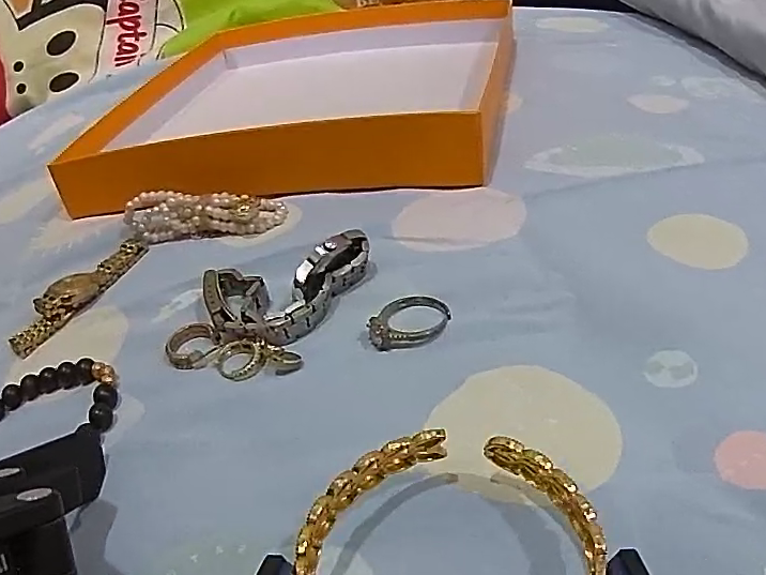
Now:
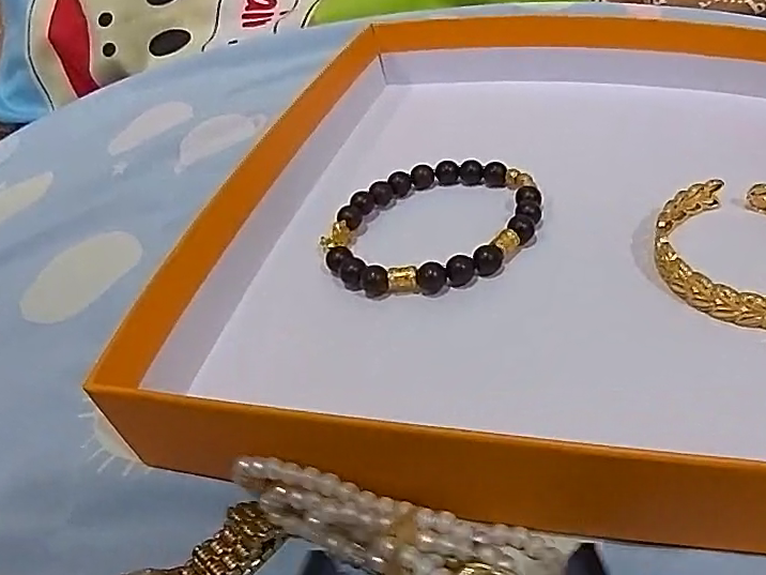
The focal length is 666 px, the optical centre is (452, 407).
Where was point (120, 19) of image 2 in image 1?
[29, 66]
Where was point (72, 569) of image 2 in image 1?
[27, 300]
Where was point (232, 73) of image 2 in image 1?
[107, 96]
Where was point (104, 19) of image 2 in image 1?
[17, 66]
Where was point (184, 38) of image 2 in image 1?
[74, 77]
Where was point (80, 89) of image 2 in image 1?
out of view
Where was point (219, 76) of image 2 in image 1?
[98, 99]
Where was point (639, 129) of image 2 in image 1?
[358, 76]
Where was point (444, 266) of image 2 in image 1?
hidden
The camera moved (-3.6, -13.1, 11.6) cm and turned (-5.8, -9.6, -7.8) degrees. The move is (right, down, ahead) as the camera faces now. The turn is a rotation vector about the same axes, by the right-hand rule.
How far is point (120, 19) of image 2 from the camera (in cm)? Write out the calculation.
Match in image 1: (29, 66)
Lens distortion: too large to triangulate
Depth by eye ≈ 31.5 cm
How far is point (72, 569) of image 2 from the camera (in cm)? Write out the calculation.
Match in image 1: (27, 300)
Lens distortion: too large to triangulate
Depth by eye ≈ 14.0 cm
